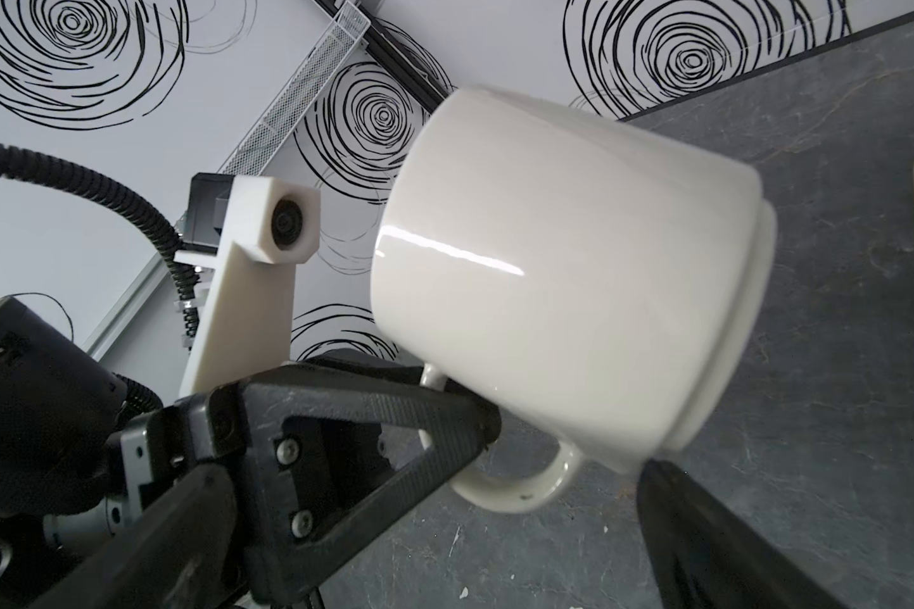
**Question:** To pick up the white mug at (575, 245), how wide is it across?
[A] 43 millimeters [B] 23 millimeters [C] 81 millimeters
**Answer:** [C] 81 millimeters

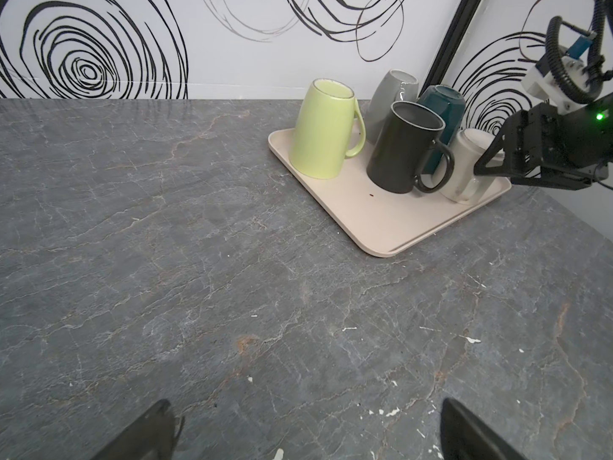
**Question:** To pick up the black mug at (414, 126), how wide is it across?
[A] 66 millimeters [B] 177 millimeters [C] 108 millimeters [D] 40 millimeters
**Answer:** [C] 108 millimeters

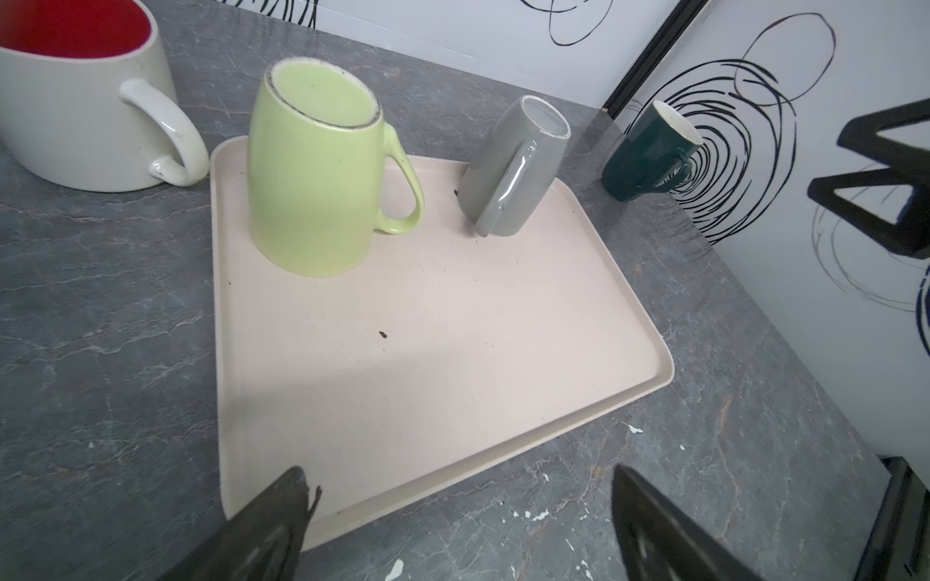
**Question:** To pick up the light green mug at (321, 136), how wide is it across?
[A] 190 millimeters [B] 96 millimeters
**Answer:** [B] 96 millimeters

